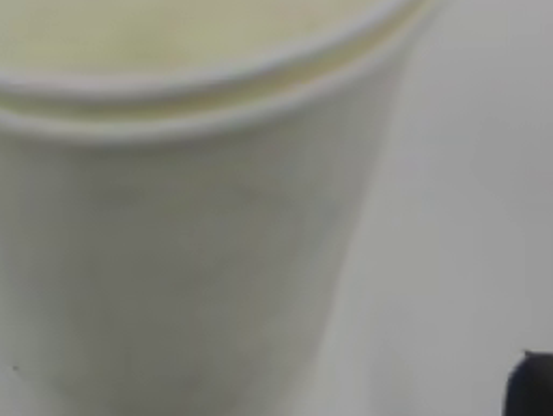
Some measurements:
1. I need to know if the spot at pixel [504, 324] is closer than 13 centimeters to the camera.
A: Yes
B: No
B
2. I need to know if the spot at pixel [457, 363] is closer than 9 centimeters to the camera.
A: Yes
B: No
B
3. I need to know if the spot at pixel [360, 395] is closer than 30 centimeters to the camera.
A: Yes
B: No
A
